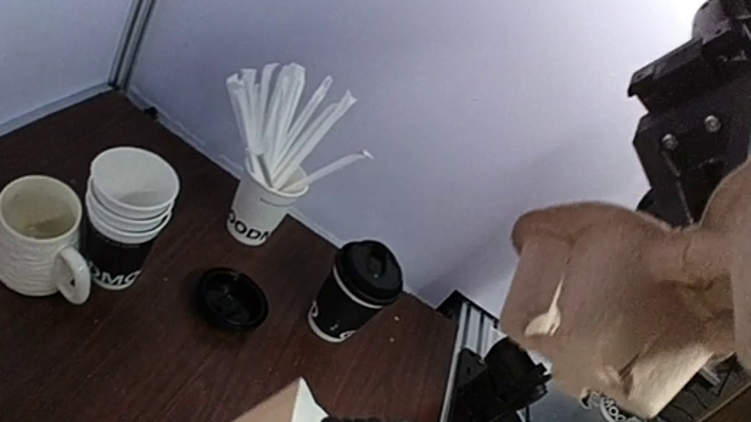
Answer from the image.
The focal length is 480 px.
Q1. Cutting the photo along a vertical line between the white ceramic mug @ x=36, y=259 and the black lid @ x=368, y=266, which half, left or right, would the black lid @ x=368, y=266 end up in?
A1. Right

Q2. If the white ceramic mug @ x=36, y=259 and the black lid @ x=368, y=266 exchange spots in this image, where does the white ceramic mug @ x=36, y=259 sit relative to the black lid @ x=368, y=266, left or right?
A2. Right

